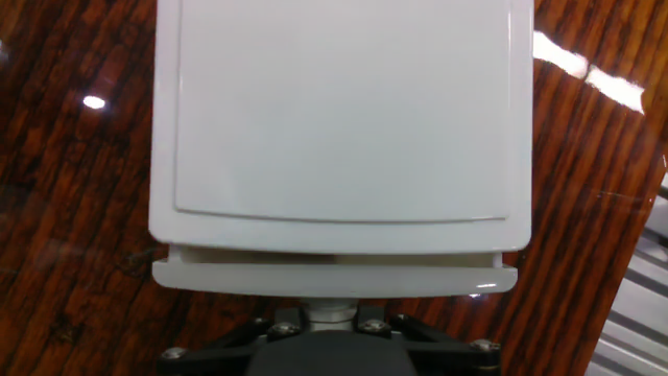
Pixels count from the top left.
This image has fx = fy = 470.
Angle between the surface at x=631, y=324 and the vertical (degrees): 90°
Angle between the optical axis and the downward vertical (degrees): 2°
